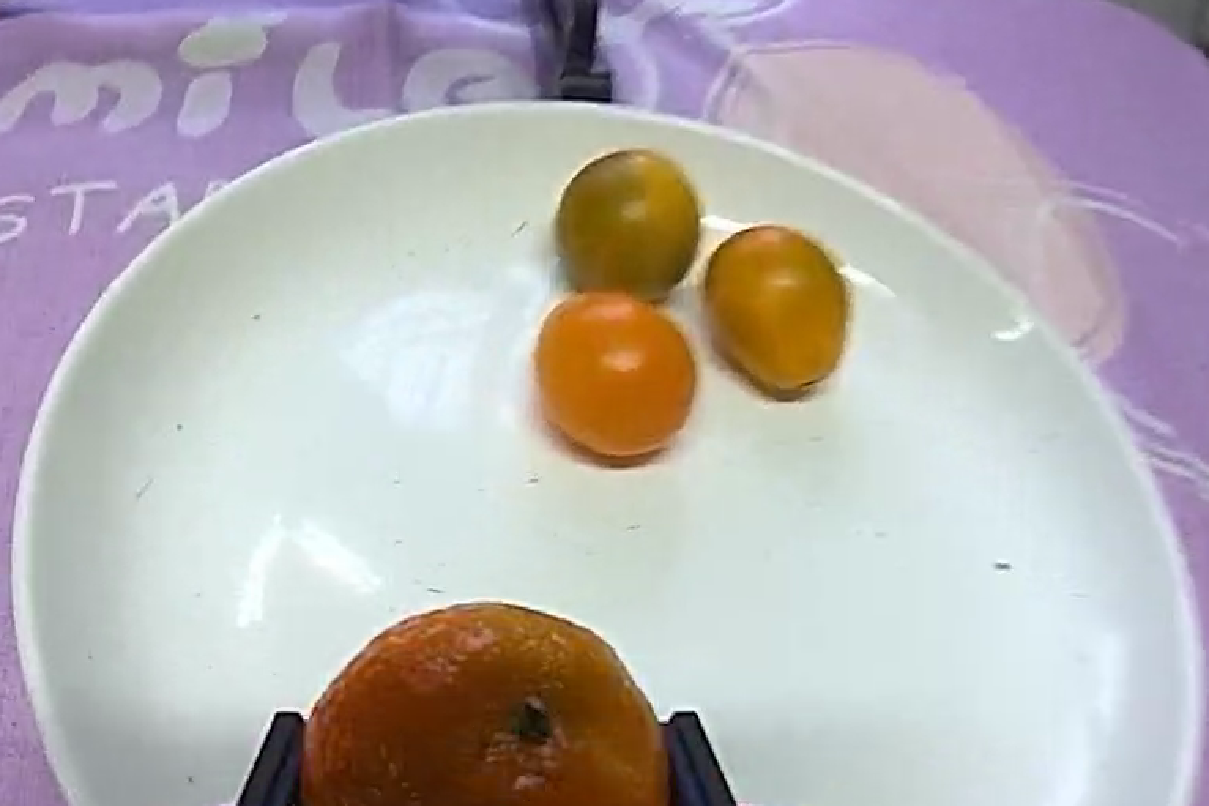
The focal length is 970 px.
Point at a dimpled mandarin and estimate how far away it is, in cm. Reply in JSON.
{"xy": [491, 783], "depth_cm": 10.0}
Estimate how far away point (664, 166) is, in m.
0.235
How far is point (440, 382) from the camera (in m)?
0.229
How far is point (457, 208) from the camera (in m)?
0.250
